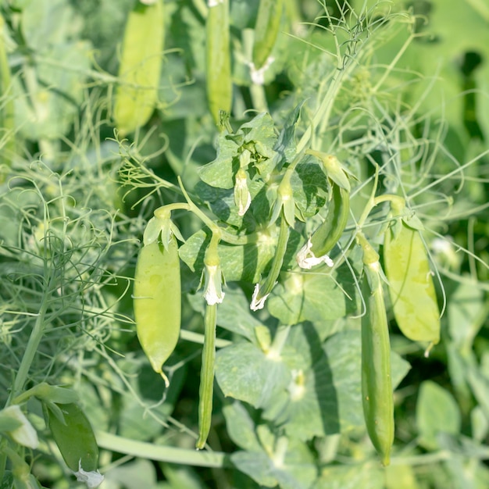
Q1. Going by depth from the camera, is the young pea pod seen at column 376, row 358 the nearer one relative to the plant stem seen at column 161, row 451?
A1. yes

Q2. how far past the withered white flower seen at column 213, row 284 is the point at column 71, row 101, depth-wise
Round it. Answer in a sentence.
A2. The depth gap between the withered white flower seen at column 213, row 284 and the farther point at column 71, row 101 is 19 cm.

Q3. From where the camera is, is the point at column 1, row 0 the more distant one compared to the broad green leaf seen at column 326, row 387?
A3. yes

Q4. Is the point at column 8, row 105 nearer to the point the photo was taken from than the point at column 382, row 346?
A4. no

